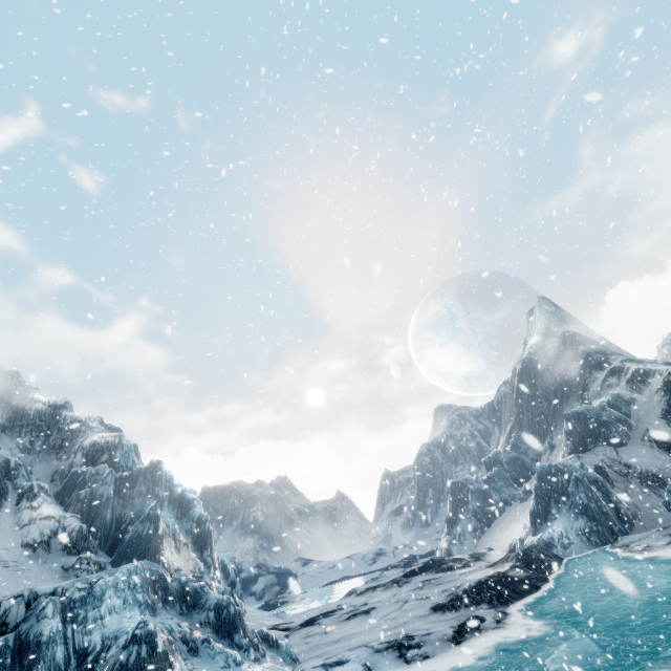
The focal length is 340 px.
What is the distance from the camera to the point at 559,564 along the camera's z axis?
20.2m

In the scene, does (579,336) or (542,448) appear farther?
(579,336)

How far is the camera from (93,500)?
26344mm

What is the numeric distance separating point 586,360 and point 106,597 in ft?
179

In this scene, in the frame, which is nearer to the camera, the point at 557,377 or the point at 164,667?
the point at 164,667

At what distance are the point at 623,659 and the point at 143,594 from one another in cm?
1571

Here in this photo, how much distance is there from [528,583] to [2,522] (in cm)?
3208

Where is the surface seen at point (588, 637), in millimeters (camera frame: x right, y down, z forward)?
(8066, 9635, 10688)

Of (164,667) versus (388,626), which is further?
(388,626)

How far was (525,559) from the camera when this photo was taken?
20.2 m

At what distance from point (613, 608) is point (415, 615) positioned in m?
8.61

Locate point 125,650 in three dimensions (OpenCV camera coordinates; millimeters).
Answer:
(-6349, 9515, 10133)

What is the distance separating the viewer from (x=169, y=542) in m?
26.5

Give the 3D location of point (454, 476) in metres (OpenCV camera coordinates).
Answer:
(27.93, 33.10, 78.75)

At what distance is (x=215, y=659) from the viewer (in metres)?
11.8

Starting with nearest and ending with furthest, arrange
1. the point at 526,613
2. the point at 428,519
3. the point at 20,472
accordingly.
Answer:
1. the point at 526,613
2. the point at 20,472
3. the point at 428,519

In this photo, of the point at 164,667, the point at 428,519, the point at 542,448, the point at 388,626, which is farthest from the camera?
the point at 428,519

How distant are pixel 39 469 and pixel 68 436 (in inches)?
183

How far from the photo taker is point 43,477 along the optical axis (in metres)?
29.0

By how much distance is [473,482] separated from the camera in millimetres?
41281

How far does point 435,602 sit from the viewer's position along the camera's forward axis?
17750 mm

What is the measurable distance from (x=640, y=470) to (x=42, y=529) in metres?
44.2

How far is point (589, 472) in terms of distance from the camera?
27609mm
